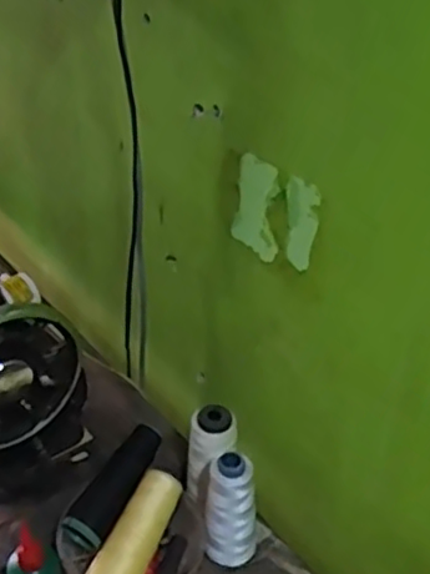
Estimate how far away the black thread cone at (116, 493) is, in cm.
64.9
